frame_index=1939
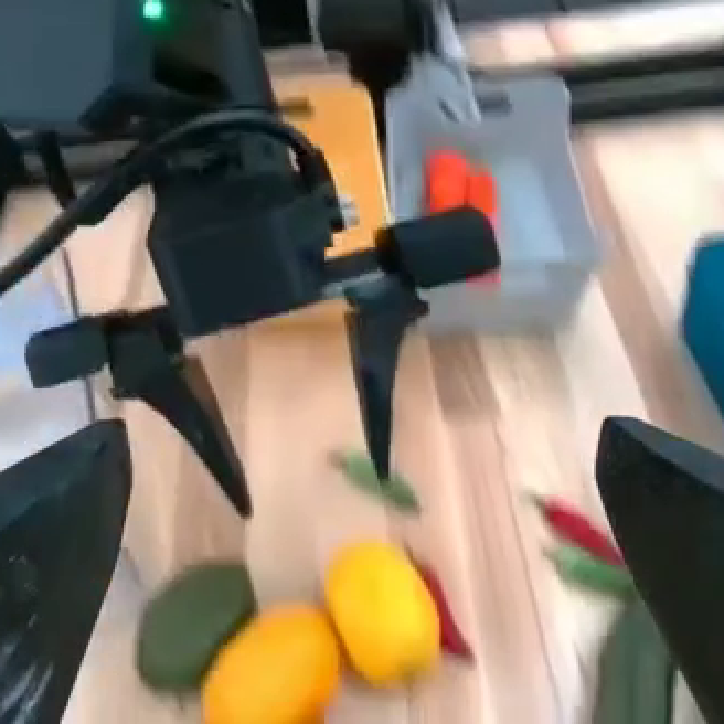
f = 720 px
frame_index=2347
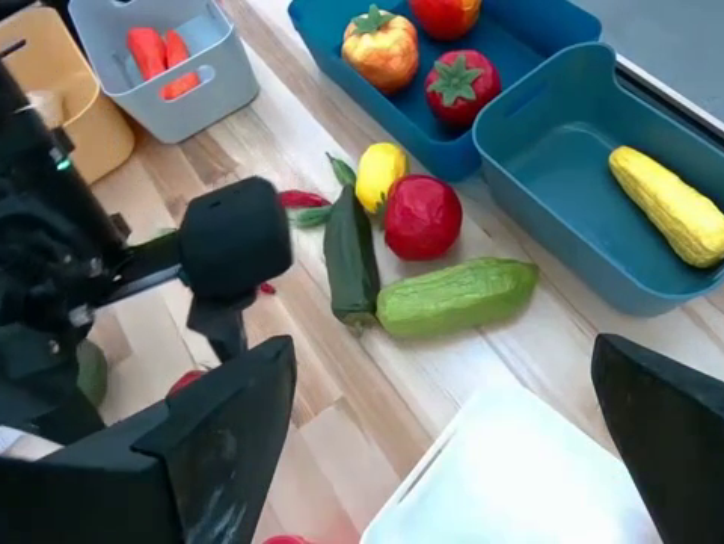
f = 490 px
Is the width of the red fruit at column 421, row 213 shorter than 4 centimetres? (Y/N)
N
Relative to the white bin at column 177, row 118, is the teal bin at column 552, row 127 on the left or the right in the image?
right
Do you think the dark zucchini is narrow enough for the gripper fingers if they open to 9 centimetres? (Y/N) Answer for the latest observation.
Y
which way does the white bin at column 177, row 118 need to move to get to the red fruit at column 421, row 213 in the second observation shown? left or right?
right
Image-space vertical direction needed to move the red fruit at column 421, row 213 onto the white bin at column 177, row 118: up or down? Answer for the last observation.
up
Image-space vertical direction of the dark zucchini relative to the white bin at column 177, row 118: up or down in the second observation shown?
down
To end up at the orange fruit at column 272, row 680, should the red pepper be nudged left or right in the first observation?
left
